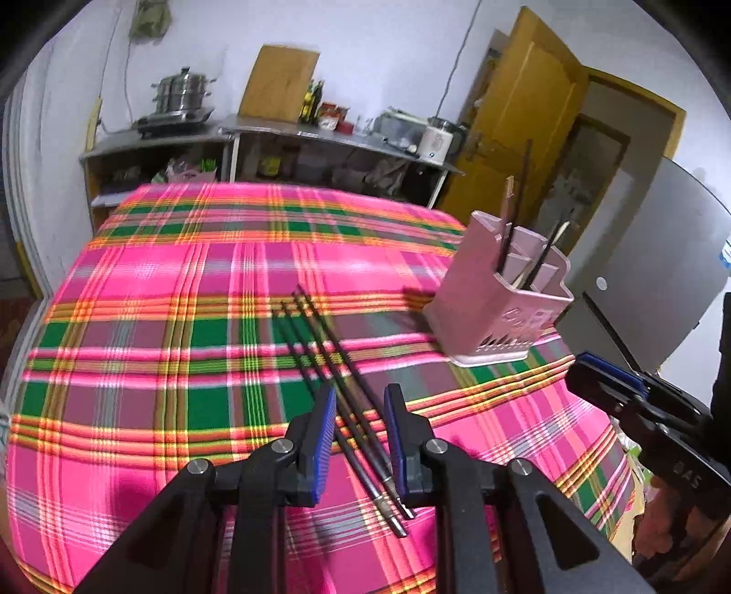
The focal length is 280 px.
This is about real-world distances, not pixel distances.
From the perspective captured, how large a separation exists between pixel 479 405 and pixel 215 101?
170.1 cm

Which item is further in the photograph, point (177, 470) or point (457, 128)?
point (457, 128)

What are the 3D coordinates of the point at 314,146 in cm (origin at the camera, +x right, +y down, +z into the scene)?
(-26.0, -93.2, 129.0)

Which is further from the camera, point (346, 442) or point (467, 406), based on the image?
point (467, 406)

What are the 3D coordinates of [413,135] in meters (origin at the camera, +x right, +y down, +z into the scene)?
(0.276, -0.988, 1.260)

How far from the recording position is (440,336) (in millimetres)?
320

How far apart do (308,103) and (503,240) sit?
146.6 cm

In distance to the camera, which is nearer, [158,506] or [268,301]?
[158,506]

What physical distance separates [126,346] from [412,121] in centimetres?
154.1

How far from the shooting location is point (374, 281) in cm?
36.0

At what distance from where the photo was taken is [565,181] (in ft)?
8.671

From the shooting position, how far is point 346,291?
33.0cm

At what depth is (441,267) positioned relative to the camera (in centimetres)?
44.6

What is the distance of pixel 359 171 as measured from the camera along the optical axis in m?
1.465

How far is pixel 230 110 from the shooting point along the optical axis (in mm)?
1065

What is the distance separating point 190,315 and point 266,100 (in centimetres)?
143.1

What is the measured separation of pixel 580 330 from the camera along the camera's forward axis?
95.4 centimetres

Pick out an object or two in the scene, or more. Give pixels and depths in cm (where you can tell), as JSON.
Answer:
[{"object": "pink plaid cloth", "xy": [183, 329], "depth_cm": 22.6}, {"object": "pink divided utensil holder", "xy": [503, 311], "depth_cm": 24.7}, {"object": "grey fridge", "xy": [663, 256]}]
